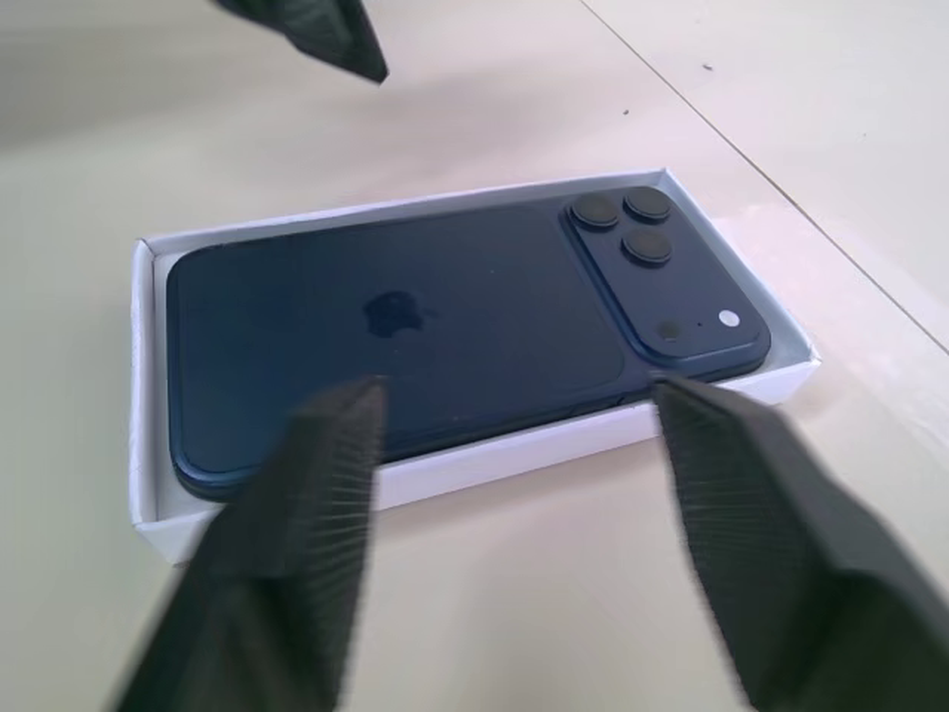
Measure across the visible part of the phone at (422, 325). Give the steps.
True span ≈ 16.0 cm
Endpoints: (168, 385), (715, 257)
Span in the image = √((715 - 168)² + (385 - 257)²) = 562 px
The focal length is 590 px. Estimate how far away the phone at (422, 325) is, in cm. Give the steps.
Distance from the camera = focal length · true span / span in the image = 590 · 16.0 / 562 = 16.8 cm
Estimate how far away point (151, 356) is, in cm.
15.2
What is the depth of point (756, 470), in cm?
6.9
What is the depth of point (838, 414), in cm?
17.6
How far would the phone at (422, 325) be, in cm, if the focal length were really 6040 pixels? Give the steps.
Distance from the camera = focal length · true span / span in the image = 6040 · 16.0 / 562 = 172.0 cm
